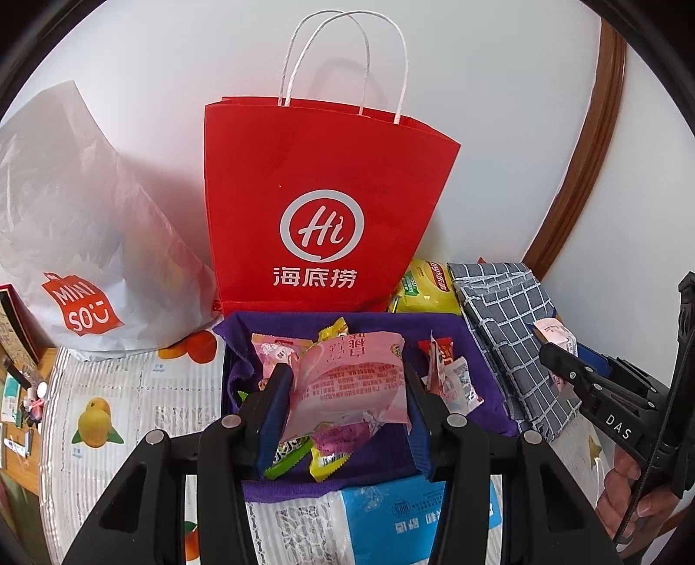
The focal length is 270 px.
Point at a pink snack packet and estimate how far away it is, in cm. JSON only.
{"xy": [351, 379], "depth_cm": 9.8}
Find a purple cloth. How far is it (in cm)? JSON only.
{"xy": [385, 457], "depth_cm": 24.9}
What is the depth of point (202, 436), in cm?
6.3
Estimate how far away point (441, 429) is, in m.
0.07
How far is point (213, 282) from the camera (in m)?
0.34
